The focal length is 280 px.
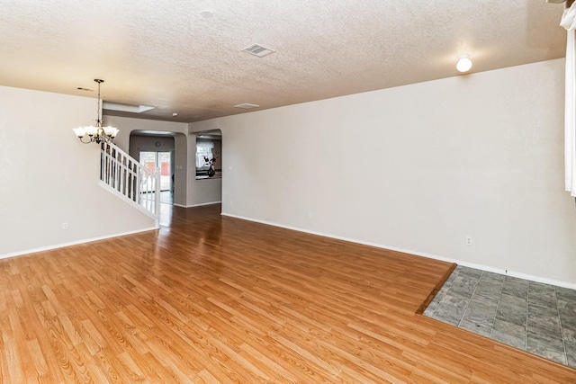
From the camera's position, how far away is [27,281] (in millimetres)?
3424

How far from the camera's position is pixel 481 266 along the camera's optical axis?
12.8 ft

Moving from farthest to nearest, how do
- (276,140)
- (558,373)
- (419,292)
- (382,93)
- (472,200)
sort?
(276,140)
(382,93)
(472,200)
(419,292)
(558,373)

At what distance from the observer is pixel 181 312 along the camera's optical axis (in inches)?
107

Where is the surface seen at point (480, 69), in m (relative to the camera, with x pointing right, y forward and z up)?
(2.55, 3.67, 1.63)

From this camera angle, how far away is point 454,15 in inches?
91.0

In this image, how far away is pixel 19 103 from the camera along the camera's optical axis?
4.45 metres

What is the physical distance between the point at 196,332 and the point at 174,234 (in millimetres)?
3726

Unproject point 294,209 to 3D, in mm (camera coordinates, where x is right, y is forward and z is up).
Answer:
(151, 6156, -401)

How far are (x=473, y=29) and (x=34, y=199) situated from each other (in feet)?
21.4

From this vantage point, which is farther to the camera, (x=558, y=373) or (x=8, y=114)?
(x=8, y=114)

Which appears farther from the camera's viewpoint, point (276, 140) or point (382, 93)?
point (276, 140)

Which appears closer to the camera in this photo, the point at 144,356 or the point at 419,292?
the point at 144,356

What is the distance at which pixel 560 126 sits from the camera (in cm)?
331

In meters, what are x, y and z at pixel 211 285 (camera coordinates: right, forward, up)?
(-0.93, 3.34, -1.13)

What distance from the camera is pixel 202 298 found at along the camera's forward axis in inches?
119

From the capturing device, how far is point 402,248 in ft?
15.1

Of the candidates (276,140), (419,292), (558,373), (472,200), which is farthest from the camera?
(276,140)

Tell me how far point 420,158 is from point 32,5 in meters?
4.71

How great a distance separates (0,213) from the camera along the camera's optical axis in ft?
14.2

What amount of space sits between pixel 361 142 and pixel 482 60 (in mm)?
2066

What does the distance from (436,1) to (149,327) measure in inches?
141

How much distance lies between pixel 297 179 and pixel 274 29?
375 centimetres
